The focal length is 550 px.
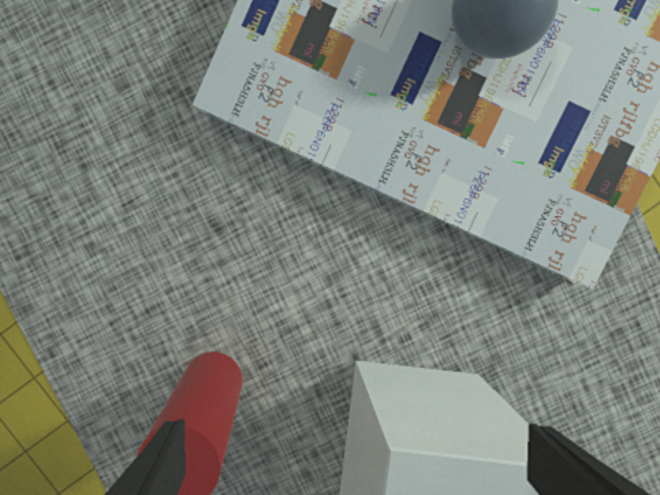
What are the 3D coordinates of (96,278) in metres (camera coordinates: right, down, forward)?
(-0.115, 0.015, 0.260)

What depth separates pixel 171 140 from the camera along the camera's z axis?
10.08 inches

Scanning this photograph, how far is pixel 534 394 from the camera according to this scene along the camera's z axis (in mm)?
282

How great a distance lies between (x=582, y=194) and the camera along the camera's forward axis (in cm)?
25.5

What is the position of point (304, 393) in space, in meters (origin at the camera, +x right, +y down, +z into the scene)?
(-0.013, 0.072, 0.274)

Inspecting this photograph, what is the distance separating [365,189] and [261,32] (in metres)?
0.09

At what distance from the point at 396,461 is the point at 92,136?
0.645 feet

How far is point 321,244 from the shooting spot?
0.874 feet

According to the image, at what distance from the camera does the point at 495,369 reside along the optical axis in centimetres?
27.9

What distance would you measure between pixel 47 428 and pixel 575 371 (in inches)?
10.44

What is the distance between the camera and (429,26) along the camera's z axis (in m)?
0.24

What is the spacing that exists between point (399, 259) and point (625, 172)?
0.11m

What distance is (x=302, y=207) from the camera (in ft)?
0.87

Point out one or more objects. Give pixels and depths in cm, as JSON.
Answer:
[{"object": "book", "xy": [436, 111], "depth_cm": 24.7}, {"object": "ball", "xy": [504, 4], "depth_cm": 20.6}, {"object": "cylinder", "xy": [205, 421], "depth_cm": 19.3}]

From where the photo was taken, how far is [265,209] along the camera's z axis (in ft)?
0.86
